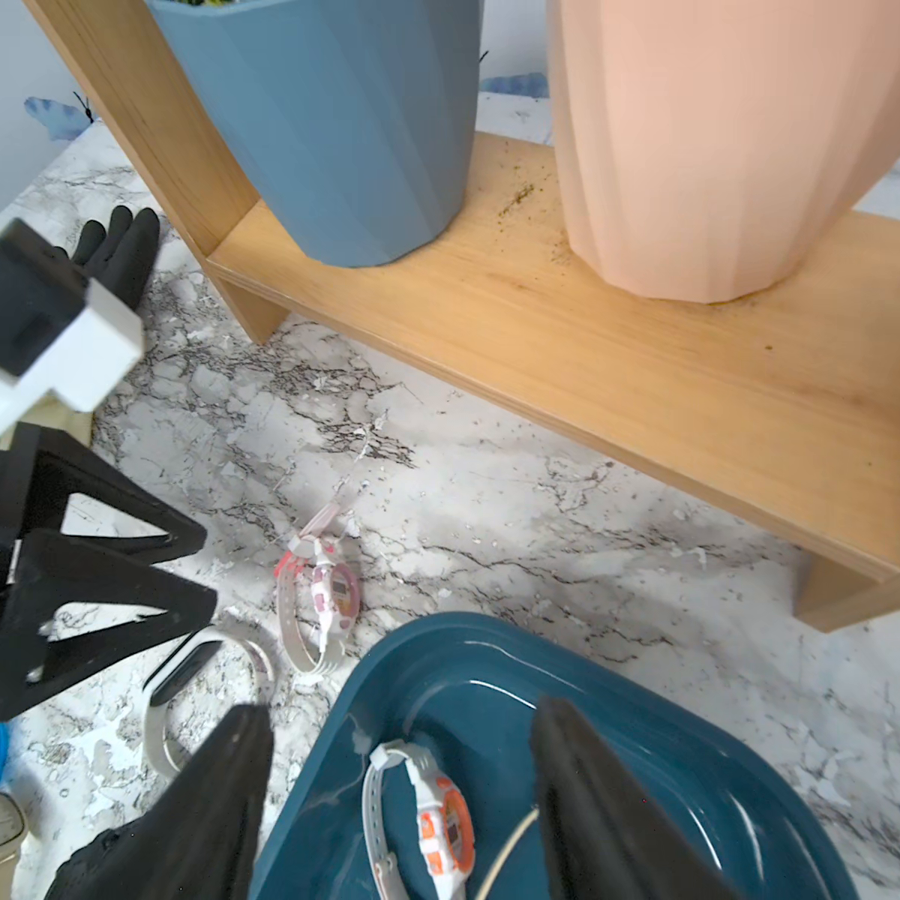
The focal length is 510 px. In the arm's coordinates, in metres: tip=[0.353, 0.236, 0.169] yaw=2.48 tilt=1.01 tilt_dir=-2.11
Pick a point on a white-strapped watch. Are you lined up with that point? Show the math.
White-strapped watch: at (443, 817)
Spot straight below the gripper: (452, 755)
Offset right in the picture ≈ -0.003 m
Offset up in the picture ≈ -0.020 m
Picture right, in the arm's axes = (cos(yaw), sin(yaw)) = (cos(2.48), sin(2.48)) = (-0.789, 0.614)
Picture up, in the arm's axes = (-sin(yaw), cos(yaw)) = (-0.614, -0.789)
Move = offset right × picture right + offset up × picture up = -0.003 × (-0.789, 0.614) + (-0.020) × (-0.614, -0.789) = (0.015, 0.014) m
Target = tip + move = (0.353, 0.236) + (0.015, 0.014) = (0.368, 0.250) m
Distance to move = √(0.015² + 0.014²) = 0.021 m
Lined up (within 0.02 m)? 0.021 ≥ 0.02, so no
